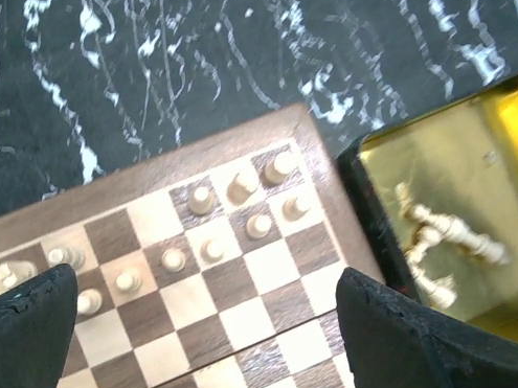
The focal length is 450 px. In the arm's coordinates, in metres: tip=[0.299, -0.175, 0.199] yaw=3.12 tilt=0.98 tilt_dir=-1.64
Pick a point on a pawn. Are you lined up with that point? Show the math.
Pawn: pixel (89, 299)
Spot straight below the gripper: (191, 271)
Offset right in the image ≈ -0.065 m
Offset up in the image ≈ -0.017 m
Image right, in the arm's axes = (cos(yaw), sin(yaw)) = (cos(3.12), sin(3.12)) = (-1.000, 0.022)
Image up, in the arm's axes = (-sin(yaw), cos(yaw)) = (-0.022, -1.000)
Move = offset right · image right + offset up · image up = -0.065 · (-1.000, 0.022) + (-0.017) · (-0.022, -1.000) = (0.065, 0.016) m
New position = tip + move = (0.299, -0.175) + (0.065, 0.016) = (0.364, -0.159) m
Distance to move = √(0.065² + 0.016²) = 0.067 m
Lined up (within 0.02 m)? 0.067 ≥ 0.02, so no
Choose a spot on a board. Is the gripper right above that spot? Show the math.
Board: pixel (203, 312)
Spot straight below the gripper: (191, 271)
Offset right in the image ≈ 0.009 m
Offset up in the image ≈ -0.027 m
Image right, in the arm's axes = (cos(yaw), sin(yaw)) = (cos(3.12), sin(3.12)) = (-1.000, 0.022)
Image up, in the arm's axes = (-sin(yaw), cos(yaw)) = (-0.022, -1.000)
Move = offset right · image right + offset up · image up = 0.009 · (-1.000, 0.022) + (-0.027) · (-0.022, -1.000) = (-0.008, 0.027) m
New position = tip + move = (0.299, -0.175) + (-0.008, 0.027) = (0.291, -0.148) m
Distance to move = √((-0.008)² + 0.027²) = 0.028 m
Lined up (within 0.02 m)? 0.028 ≥ 0.02, so no
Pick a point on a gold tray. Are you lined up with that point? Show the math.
Gold tray: pixel (502, 160)
Spot straight below the gripper: (191, 271)
Offset right in the image ≈ 0.241 m
Offset up in the image ≈ 0.087 m
Image right, in the arm's axes = (cos(yaw), sin(yaw)) = (cos(3.12), sin(3.12)) = (-1.000, 0.022)
Image up, in the arm's axes = (-sin(yaw), cos(yaw)) = (-0.022, -1.000)
Move = offset right · image right + offset up · image up = 0.241 · (-1.000, 0.022) + 0.087 · (-0.022, -1.000) = (-0.243, -0.082) m
New position = tip + move = (0.299, -0.175) + (-0.243, -0.082) = (0.056, -0.257) m
Distance to move = √((-0.243)² + (-0.082)²) = 0.256 m
Lined up (within 0.02 m)? 0.256 ≥ 0.02, so no
